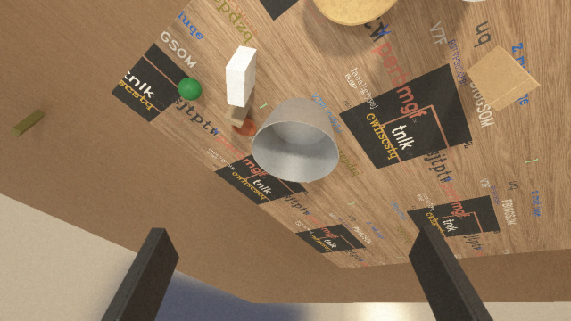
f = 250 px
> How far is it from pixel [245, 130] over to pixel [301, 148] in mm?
130
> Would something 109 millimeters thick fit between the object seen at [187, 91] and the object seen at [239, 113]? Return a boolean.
false
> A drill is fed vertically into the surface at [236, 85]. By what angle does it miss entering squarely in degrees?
0
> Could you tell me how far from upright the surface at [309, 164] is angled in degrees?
12
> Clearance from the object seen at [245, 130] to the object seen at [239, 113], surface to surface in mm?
11
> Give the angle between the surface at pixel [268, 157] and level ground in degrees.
79
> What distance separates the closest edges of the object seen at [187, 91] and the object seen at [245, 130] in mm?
78
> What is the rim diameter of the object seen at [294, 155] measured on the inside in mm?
159
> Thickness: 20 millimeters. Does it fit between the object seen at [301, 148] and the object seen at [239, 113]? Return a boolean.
true
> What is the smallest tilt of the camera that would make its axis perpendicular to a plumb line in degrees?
41
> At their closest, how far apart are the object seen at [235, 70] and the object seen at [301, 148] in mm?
44
